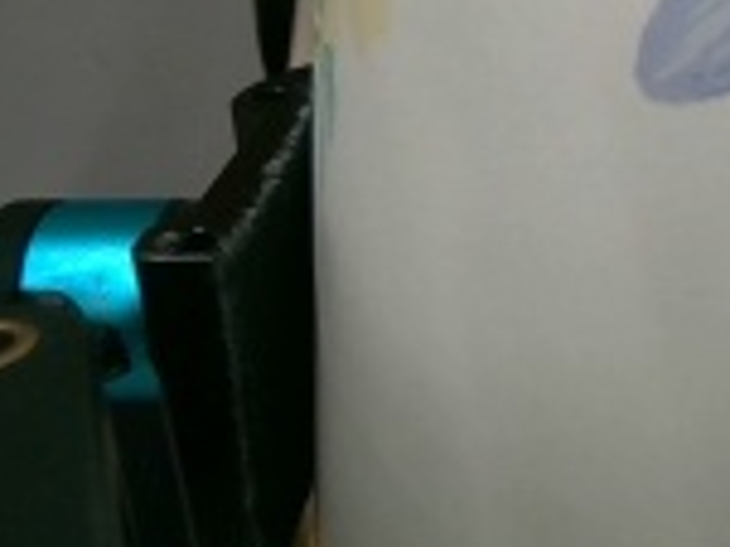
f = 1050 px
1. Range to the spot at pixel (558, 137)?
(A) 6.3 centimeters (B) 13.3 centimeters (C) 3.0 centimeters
A
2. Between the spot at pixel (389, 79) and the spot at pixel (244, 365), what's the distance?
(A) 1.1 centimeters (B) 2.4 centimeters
B
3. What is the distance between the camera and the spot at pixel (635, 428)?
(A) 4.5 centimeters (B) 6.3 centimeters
B
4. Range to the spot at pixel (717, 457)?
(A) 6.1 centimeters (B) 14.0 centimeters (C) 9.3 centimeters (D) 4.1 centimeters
A
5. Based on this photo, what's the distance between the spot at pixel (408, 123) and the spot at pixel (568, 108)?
1.1 centimeters.
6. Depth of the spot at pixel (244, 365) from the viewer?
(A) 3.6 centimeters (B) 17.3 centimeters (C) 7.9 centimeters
C
